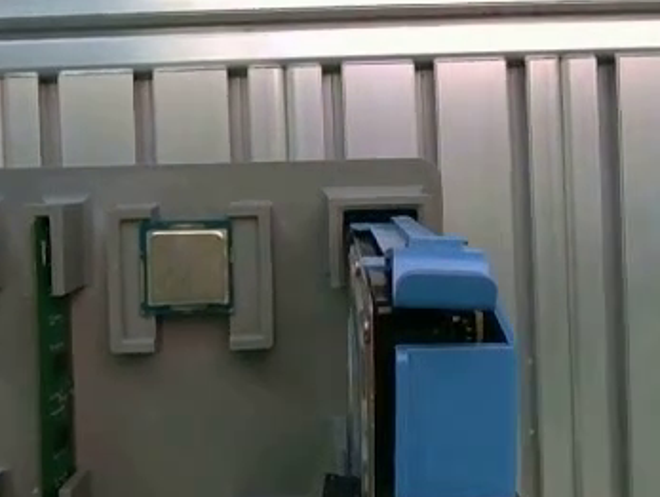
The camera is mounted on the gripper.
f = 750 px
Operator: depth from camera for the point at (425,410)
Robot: Approximately 12.0 cm
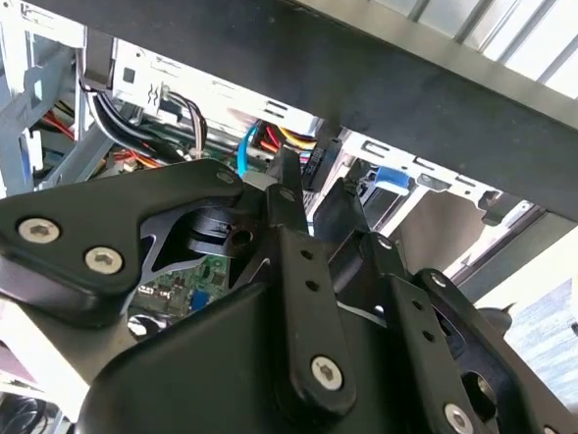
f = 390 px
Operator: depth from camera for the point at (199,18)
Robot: Approximately 13.0 cm
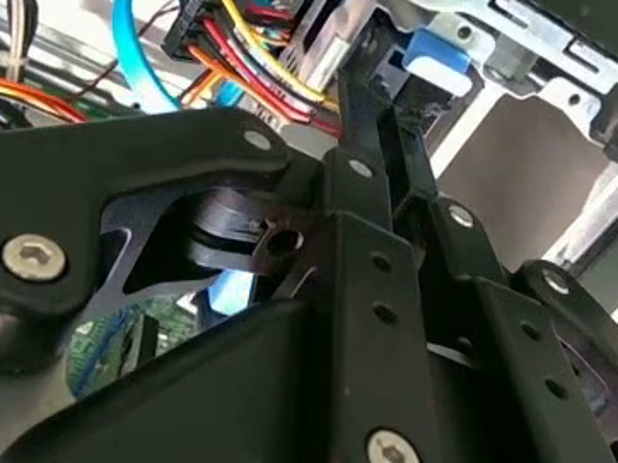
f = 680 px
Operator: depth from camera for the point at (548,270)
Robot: Approximately 12.3 cm
